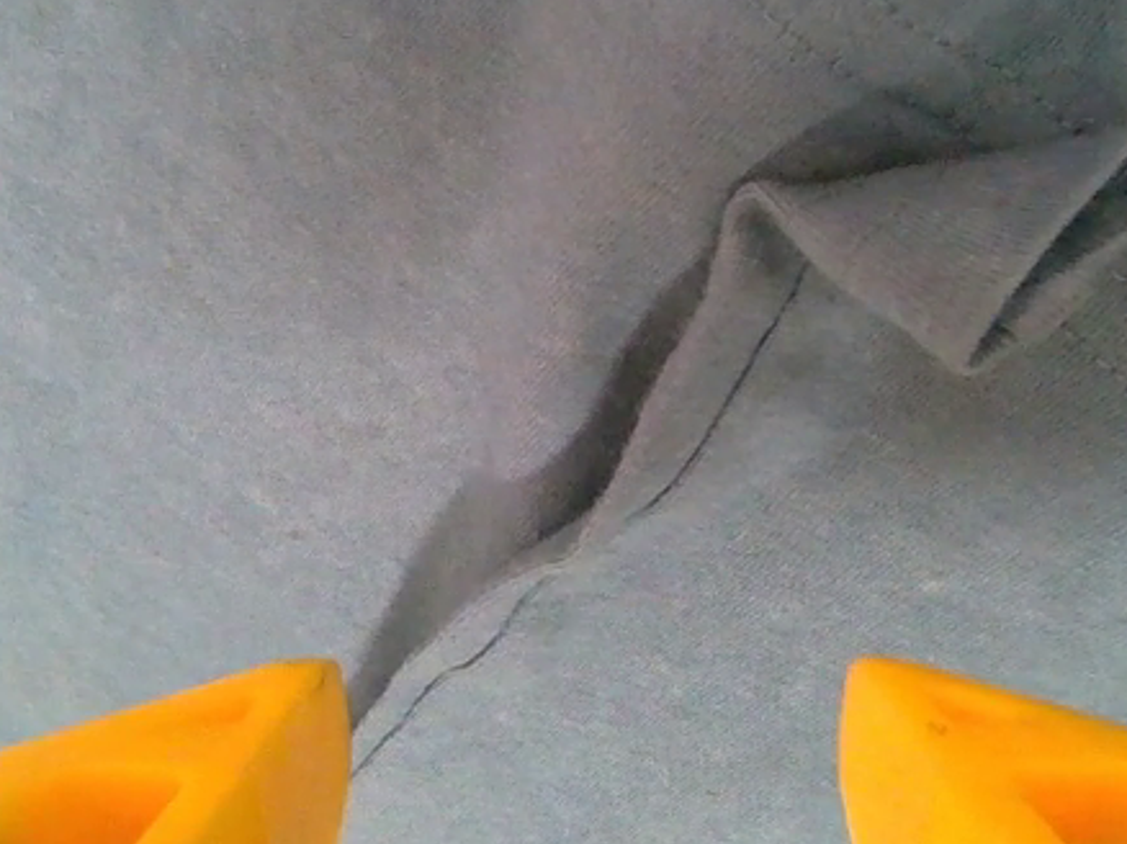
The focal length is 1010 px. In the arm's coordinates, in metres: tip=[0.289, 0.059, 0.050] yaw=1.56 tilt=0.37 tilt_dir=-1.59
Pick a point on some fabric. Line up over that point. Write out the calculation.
Fabric: at (531, 220)
Where the gripper would land: (699, 495)
Offset right in the picture ≈ -0.021 m
Offset up in the picture ≈ 0.033 m
Picture right, in the arm's axes = (cos(yaw), sin(yaw)) = (cos(1.56), sin(1.56)) = (0.011, 1.000)
Picture up, in the arm's axes = (-sin(yaw), cos(yaw)) = (-1.000, 0.011)
Move = offset right · picture right + offset up · picture up = -0.021 · (0.011, 1.000) + 0.033 · (-1.000, 0.011) = (-0.033, -0.021) m
New position = tip + move = (0.289, 0.059) + (-0.033, -0.021) = (0.256, 0.038) m
Distance to move = √((-0.033)² + (-0.021)²) = 0.039 m
Lined up before moving (within 0.02 m)? 0.039 ≥ 0.02, so no
